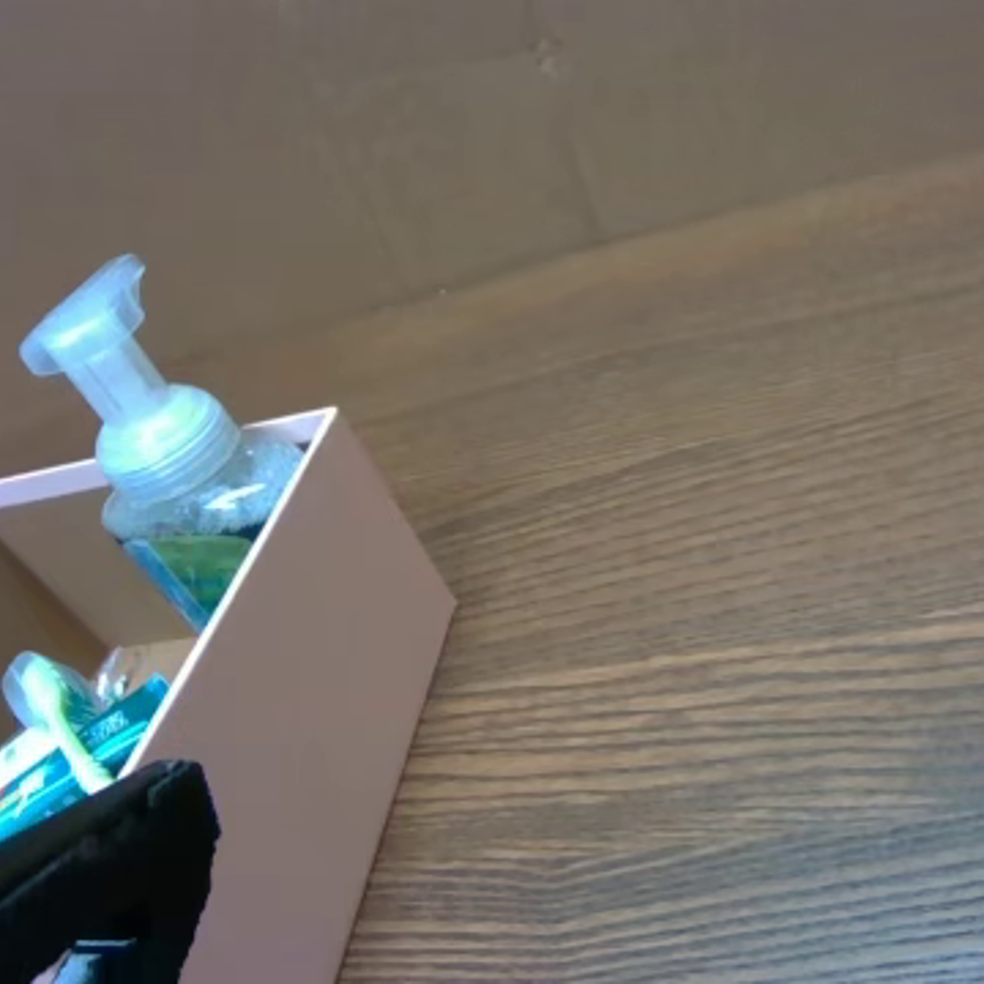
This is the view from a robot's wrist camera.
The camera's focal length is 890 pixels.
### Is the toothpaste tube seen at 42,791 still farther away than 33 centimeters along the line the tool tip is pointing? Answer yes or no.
No.

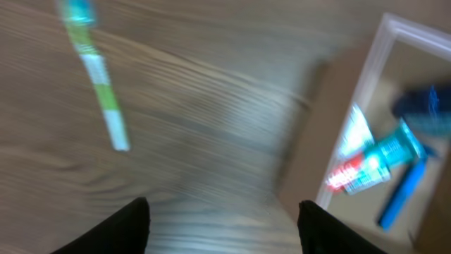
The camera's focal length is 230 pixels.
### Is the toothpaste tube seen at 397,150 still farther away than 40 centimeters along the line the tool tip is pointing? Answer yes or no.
No.

